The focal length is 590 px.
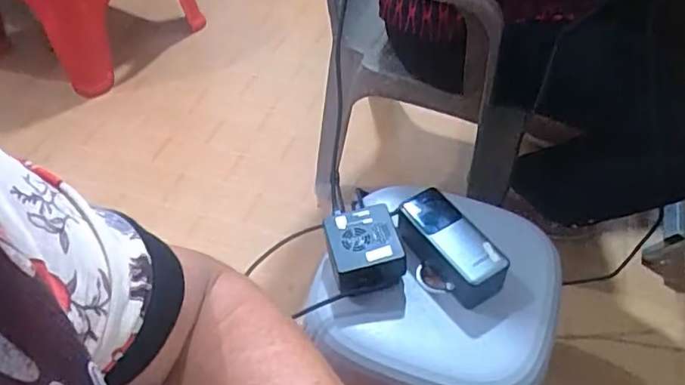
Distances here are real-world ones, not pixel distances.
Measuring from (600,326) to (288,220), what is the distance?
1.862ft

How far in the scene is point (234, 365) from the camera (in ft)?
0.87

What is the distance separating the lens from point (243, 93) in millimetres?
1398

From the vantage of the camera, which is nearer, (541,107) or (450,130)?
(541,107)

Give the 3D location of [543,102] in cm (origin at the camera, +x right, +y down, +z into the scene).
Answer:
(27.6, -12.4, 80.8)

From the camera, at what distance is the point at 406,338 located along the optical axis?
1.987 ft

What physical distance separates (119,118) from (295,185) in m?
0.51

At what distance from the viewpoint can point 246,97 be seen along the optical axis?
1.38m

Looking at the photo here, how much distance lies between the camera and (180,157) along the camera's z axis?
1.25m

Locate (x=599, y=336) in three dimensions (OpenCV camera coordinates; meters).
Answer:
(0.407, 0.228, 0.931)

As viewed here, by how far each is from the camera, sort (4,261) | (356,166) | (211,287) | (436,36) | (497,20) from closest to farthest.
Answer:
(4,261) → (211,287) → (497,20) → (436,36) → (356,166)

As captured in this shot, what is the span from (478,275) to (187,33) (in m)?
1.17

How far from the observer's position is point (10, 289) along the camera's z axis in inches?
6.81

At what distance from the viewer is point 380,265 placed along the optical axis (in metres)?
0.60

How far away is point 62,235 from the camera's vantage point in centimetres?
21.4

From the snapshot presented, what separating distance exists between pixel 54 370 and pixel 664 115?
2.364ft

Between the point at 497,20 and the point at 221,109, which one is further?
the point at 221,109

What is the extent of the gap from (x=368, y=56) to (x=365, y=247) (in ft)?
1.46

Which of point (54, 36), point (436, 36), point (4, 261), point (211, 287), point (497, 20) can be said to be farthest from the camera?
point (54, 36)

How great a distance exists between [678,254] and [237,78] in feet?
3.30

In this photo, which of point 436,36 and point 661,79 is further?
point 436,36

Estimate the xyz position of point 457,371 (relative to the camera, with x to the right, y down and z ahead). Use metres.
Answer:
(0.111, 0.174, 0.570)

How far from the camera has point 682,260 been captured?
977 mm
